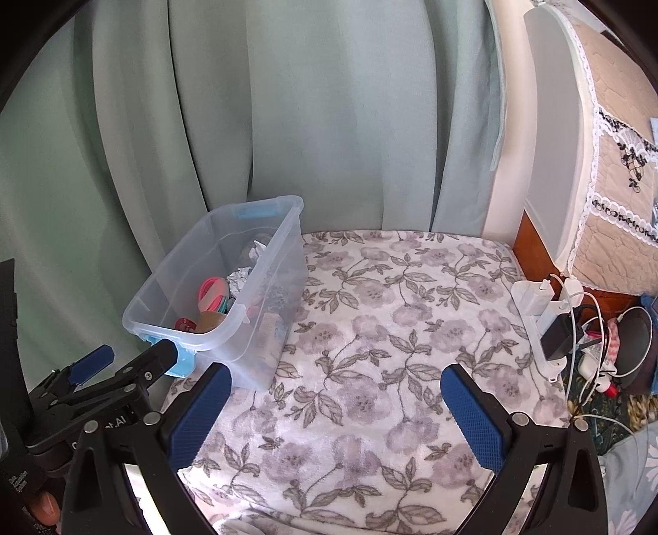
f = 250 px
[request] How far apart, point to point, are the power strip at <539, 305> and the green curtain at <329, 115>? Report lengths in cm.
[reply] 46.6 cm
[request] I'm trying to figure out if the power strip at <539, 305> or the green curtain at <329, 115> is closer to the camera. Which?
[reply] the power strip
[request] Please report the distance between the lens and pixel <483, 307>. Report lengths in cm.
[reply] 37.9 cm
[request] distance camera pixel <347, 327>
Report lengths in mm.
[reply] 402 mm
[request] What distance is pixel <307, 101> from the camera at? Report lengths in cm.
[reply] 33.9 cm
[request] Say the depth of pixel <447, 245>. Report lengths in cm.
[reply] 51.0 cm
